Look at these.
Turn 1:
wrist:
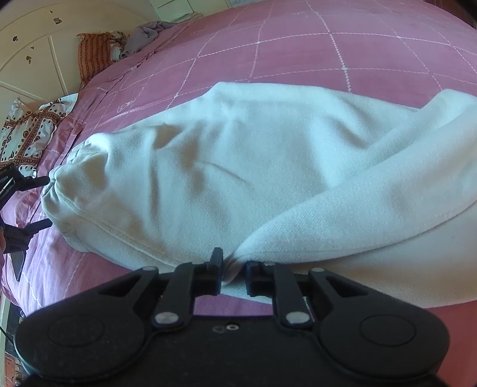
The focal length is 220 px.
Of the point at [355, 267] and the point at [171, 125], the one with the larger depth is the point at [171, 125].
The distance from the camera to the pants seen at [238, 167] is 20 centimetres.
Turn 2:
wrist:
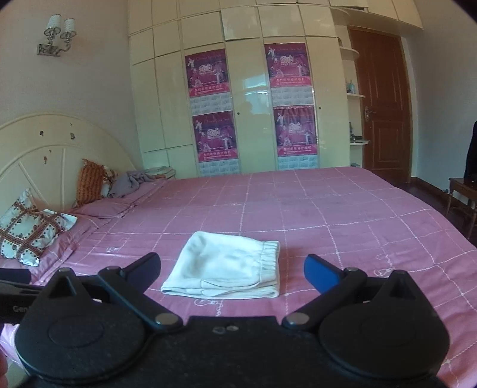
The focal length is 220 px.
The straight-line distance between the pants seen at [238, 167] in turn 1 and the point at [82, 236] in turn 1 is 18 centimetres.
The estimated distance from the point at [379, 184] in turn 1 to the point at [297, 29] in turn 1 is 44 centimetres.
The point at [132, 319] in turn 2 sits 5 centimetres from the camera.
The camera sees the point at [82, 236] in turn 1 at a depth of 20 centimetres.
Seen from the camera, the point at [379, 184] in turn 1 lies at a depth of 12 centimetres.
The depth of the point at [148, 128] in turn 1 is 28 centimetres.
